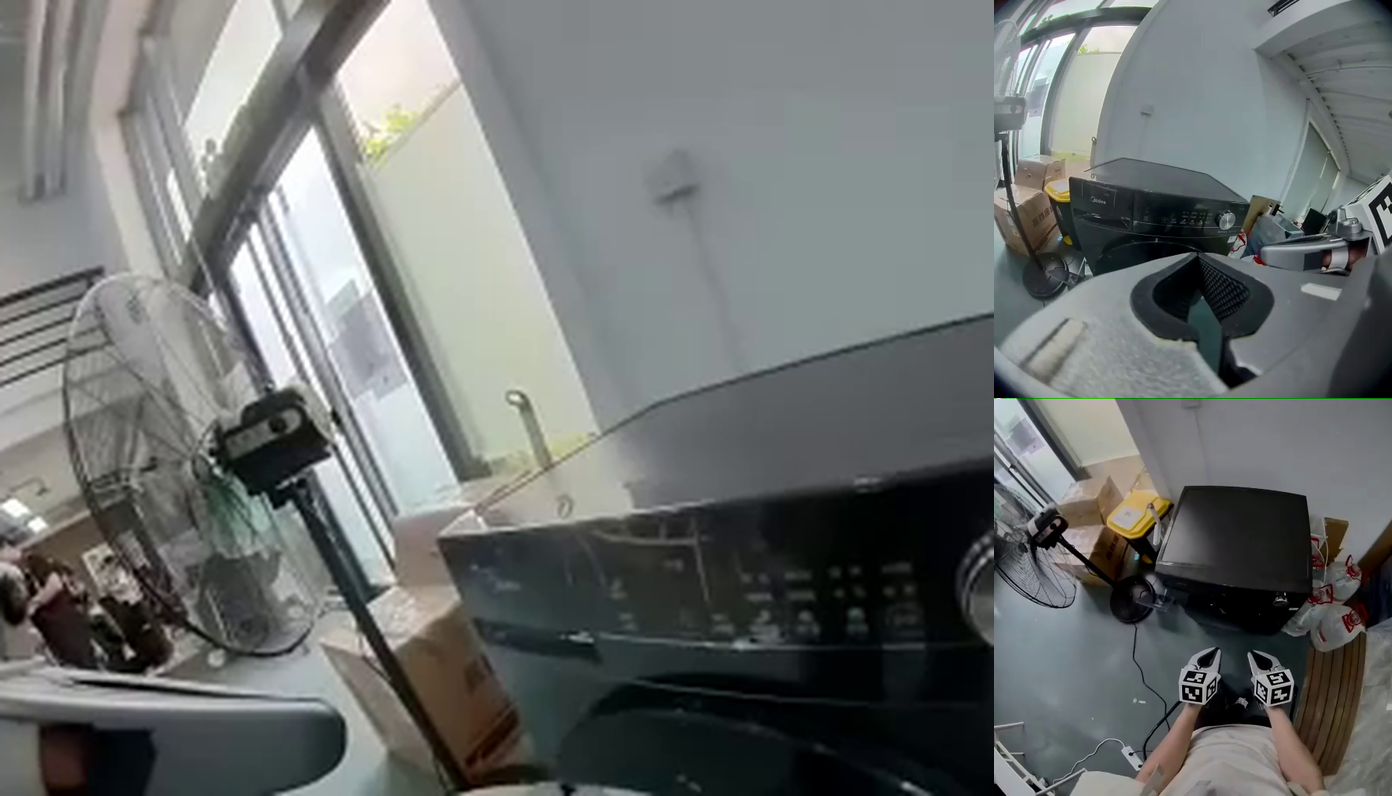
- sensor-to-pixel x=469, y=162 distance: 5.3 ft
- range to pixel x=929, y=462: 0.6 ft
- pixel x=263, y=200 camera distance: 8.7 ft
- estimated depth of pixel x=336, y=329: 8.1 ft
- farther from viewpoint pixel x=309, y=277 vs pixel x=637, y=477: pixel x=309, y=277
- pixel x=964, y=306 observed depth: 2.1 ft
